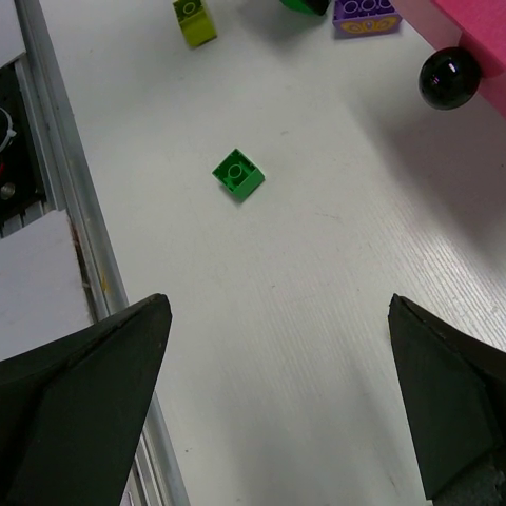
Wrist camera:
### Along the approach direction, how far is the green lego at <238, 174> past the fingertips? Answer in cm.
Around 21.6 cm to go.

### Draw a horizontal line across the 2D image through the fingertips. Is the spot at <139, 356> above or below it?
In the 2D image, the spot at <139, 356> is below the fingertips.

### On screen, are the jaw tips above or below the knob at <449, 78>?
In the 2D image, the jaw tips are below the knob at <449, 78>.

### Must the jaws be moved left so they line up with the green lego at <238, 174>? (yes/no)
Yes

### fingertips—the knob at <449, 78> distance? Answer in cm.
The knob at <449, 78> is 14.9 cm away.

